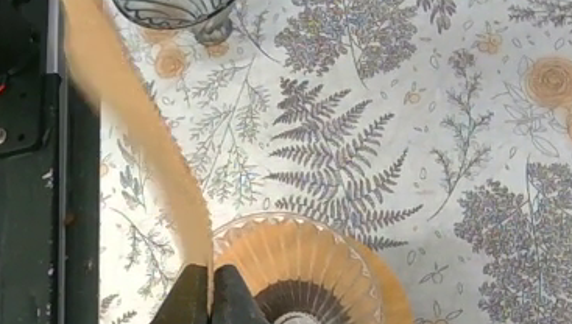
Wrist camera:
Of the point at column 345, row 273 and the point at column 415, row 147, the more distant from the viewpoint is the point at column 415, row 147.
The depth of the point at column 212, row 186 is 49.5 cm.
The camera is separated from the point at column 329, row 123 by 49.9 cm.
The point at column 466, row 265 lies at roughly 44.2 cm from the camera.
As far as I can tell, the point at column 398, row 223 is 46.0 cm from the camera.
The point at column 381, row 240 has a depth from the camera of 45.7 cm.
